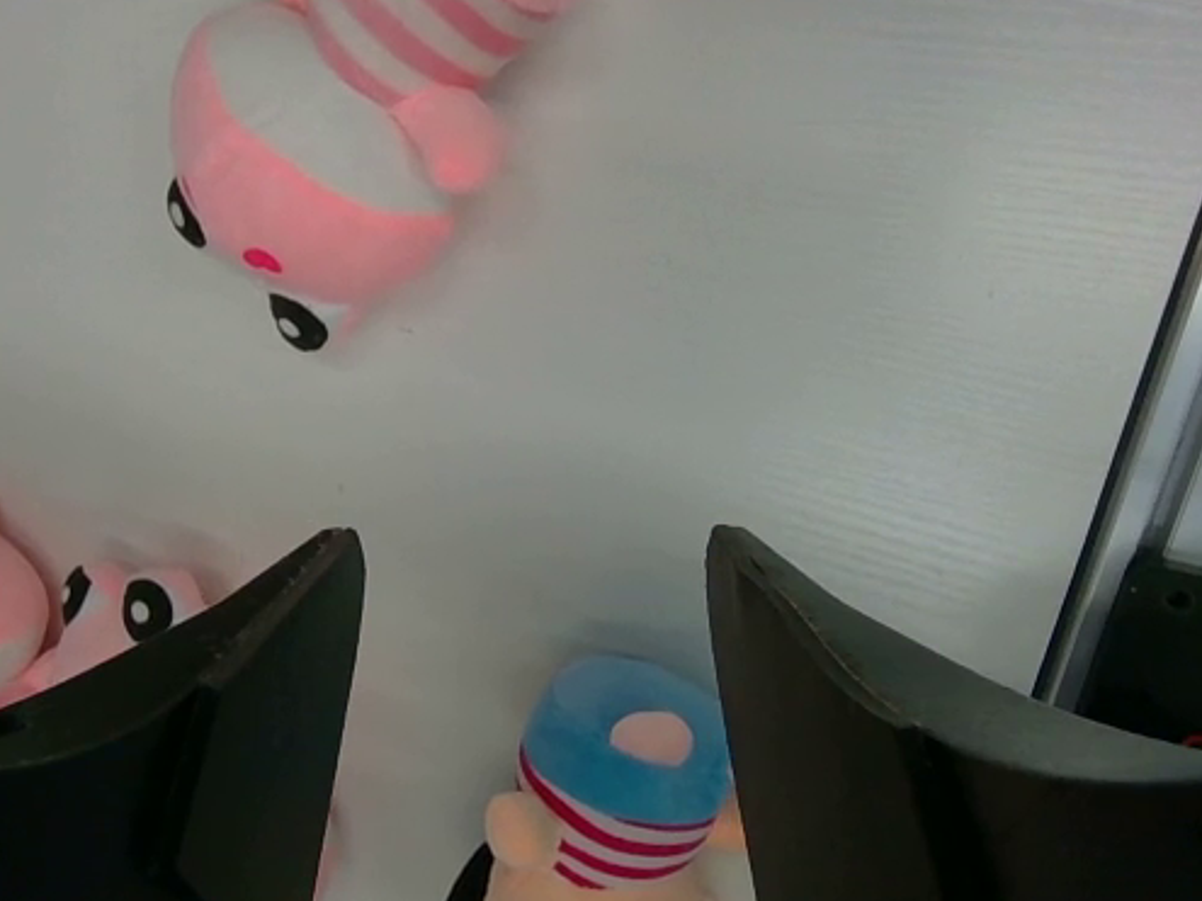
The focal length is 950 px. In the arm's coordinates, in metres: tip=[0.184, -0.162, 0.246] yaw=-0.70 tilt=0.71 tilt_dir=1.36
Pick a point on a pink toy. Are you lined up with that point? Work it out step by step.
Pink toy: at (331, 115)
Where the gripper would land, going straight down: (768, 334)
Offset right in the picture ≈ -0.134 m
Offset up in the picture ≈ 0.080 m
Picture right, in the arm's axes = (cos(yaw), sin(yaw)) = (cos(-0.70), sin(-0.70)) = (0.765, -0.644)
Picture up, in the arm's axes = (-sin(yaw), cos(yaw)) = (0.644, 0.765)
Move = offset right × picture right + offset up × picture up = -0.134 × (0.765, -0.644) + 0.080 × (0.644, 0.765) = (-0.051, 0.147) m
Goal = tip + move = (0.184, -0.162) + (-0.051, 0.147) = (0.133, -0.015) m
Length of the move = √((-0.051)² + 0.147²) = 0.156 m
Lined up (within 0.02 m)? 0.156 ≥ 0.02, so no
